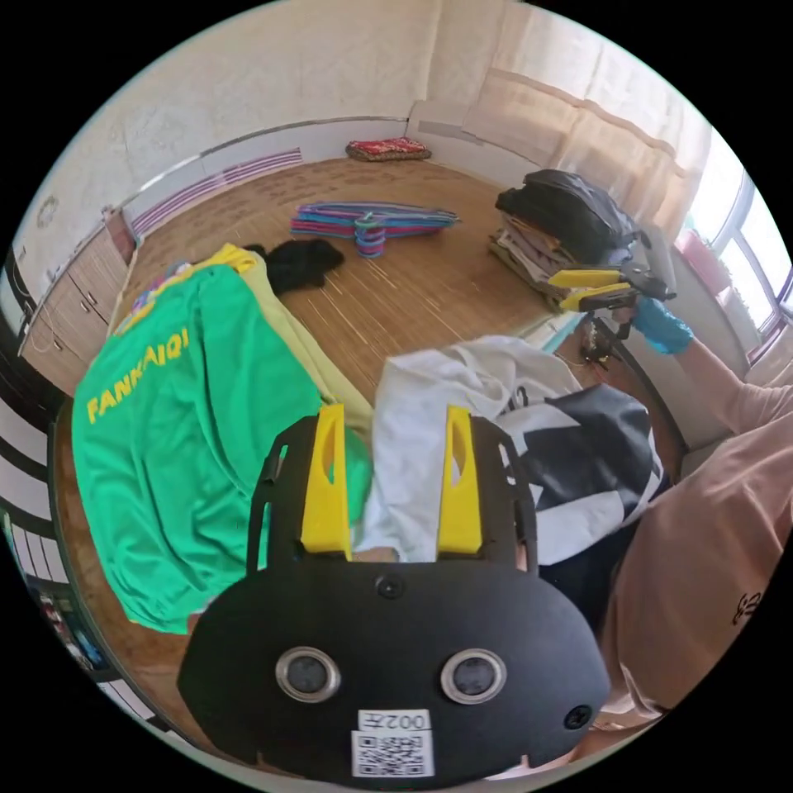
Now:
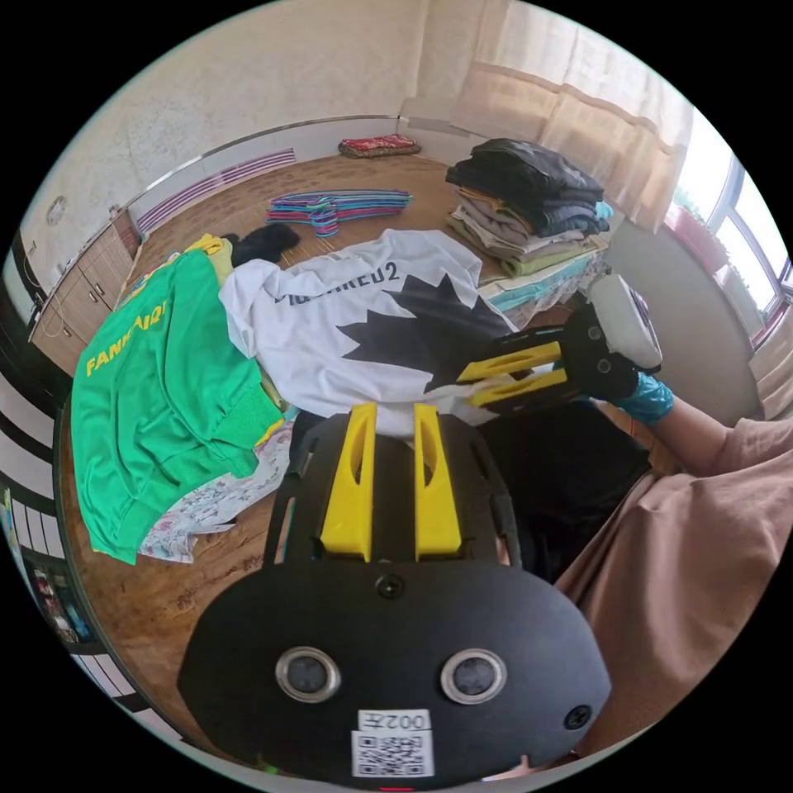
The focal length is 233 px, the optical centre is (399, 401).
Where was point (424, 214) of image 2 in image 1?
[464, 235]
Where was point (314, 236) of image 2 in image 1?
[358, 256]
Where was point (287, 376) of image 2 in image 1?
[404, 453]
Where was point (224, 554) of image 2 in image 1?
hidden
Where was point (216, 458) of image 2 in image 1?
hidden
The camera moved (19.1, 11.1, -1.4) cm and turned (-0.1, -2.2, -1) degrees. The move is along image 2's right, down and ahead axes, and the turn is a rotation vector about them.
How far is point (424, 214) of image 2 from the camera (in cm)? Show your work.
Same point in image 1: (464, 235)
Lens distortion: too large to triangulate
Depth ≈ 76.5 cm
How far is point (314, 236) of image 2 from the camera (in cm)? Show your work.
Same point in image 1: (358, 256)
Lens distortion: too large to triangulate
Depth ≈ 63.9 cm
